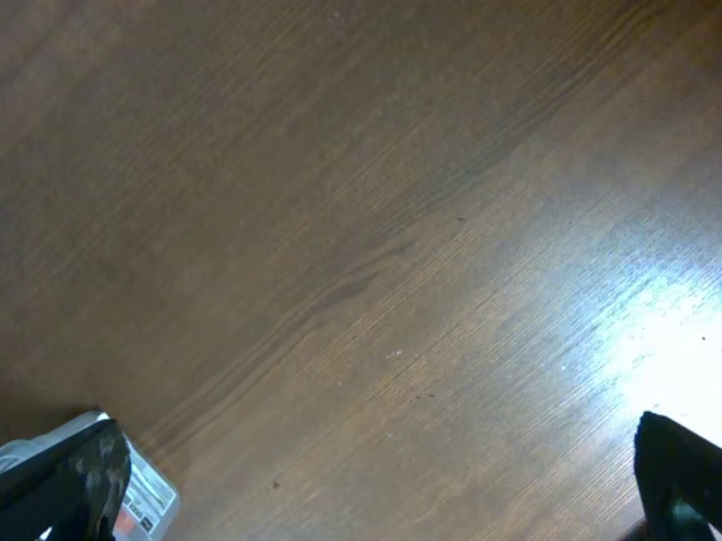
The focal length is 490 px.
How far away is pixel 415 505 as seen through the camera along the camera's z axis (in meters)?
0.41

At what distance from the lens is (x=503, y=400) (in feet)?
1.32

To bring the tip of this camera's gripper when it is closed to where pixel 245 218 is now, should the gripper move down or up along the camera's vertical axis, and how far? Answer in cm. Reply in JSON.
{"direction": "up", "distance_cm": 7.6}

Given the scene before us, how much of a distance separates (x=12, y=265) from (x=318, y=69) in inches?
11.65

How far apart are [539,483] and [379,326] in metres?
0.19

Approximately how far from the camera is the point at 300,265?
39.6 cm

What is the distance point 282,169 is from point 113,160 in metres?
0.14

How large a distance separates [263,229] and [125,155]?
12.6cm

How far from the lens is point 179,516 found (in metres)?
0.41

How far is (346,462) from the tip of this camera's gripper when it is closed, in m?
0.34

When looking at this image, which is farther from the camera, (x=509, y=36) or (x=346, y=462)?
(x=346, y=462)

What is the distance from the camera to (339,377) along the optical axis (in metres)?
0.40

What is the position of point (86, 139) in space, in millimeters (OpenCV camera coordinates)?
(-221, -106, 391)

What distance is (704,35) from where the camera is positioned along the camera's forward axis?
0.38 meters

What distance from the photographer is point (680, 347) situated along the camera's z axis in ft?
1.31

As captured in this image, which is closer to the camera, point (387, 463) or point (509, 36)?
point (509, 36)

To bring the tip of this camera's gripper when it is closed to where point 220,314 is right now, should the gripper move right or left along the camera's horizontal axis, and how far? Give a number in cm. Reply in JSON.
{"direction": "left", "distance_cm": 11.5}

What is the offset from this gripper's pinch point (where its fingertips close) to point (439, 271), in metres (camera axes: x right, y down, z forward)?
(0.064, -0.034, 0.301)

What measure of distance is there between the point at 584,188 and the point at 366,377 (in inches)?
9.21

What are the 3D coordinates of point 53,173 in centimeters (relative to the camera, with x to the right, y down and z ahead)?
(-24.9, -7.9, 39.3)

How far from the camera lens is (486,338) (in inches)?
15.77

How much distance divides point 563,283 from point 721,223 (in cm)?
13.7

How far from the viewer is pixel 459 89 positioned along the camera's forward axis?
1.263 ft

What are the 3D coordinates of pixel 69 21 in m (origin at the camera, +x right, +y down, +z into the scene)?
(-0.231, -0.198, 0.384)
